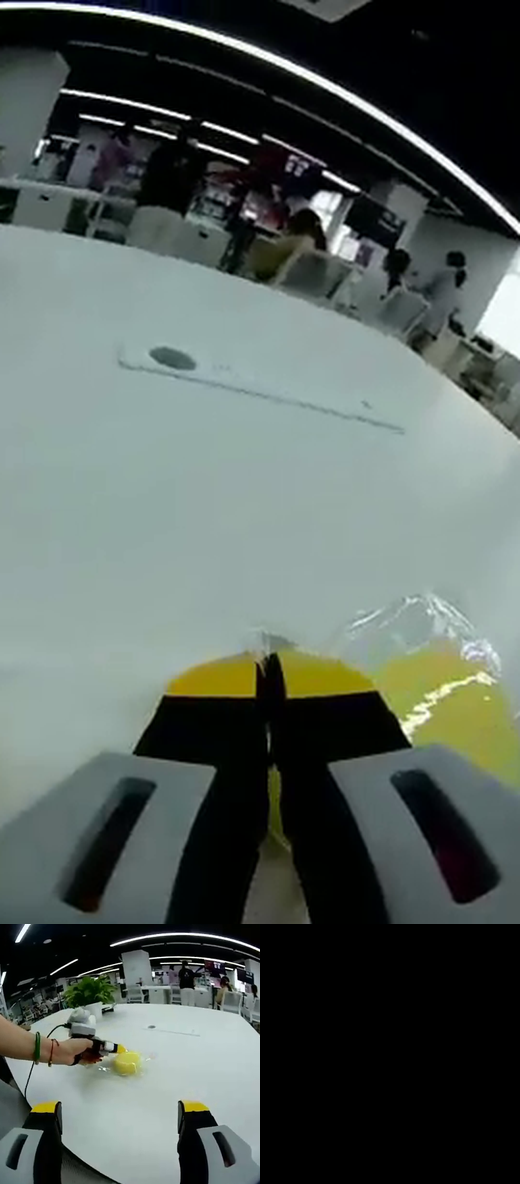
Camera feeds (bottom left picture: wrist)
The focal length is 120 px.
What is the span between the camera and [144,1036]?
0.54 m

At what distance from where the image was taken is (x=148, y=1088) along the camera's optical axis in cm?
29.8

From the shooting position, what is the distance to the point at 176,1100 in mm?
256

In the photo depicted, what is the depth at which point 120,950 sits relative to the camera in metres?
4.15

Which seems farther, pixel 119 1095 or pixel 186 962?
pixel 186 962

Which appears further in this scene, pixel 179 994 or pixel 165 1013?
pixel 179 994

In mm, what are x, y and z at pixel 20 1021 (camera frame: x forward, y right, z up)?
(3858, -4954, 1414)

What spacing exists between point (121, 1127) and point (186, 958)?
21.832ft

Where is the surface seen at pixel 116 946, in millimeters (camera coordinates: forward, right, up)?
(3523, -417, 4271)

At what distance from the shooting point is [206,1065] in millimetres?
333

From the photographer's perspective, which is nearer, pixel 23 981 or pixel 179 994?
pixel 179 994

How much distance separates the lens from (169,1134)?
7.49 inches

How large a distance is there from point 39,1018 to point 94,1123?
610.7 cm

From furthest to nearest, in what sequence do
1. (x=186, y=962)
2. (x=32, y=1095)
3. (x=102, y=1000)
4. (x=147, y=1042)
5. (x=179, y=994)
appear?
(x=179, y=994)
(x=186, y=962)
(x=102, y=1000)
(x=147, y=1042)
(x=32, y=1095)

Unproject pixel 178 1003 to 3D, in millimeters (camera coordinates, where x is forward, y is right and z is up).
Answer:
(2797, 1251, 1251)

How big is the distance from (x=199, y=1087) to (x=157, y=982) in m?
5.83

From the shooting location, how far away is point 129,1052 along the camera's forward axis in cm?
37.3

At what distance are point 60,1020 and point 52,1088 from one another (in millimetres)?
1001

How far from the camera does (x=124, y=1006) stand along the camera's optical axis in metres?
1.17

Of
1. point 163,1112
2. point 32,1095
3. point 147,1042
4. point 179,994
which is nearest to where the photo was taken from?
point 163,1112

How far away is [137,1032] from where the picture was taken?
0.59m

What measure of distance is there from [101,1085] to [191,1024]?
560mm

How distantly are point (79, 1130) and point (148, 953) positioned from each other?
261.98 inches
